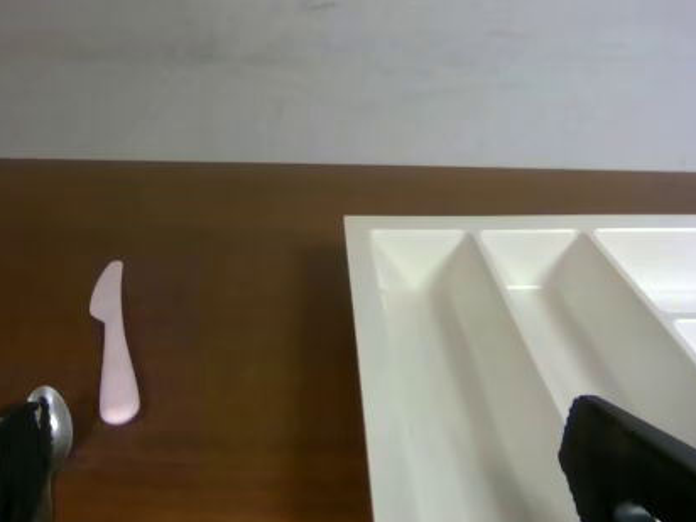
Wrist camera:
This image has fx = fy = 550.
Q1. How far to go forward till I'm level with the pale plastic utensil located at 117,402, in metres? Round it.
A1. ~0.16 metres

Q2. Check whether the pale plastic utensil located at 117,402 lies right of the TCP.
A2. no

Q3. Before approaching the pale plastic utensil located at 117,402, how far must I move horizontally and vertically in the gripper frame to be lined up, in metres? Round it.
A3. left by 0.11 metres / down by 0.15 metres

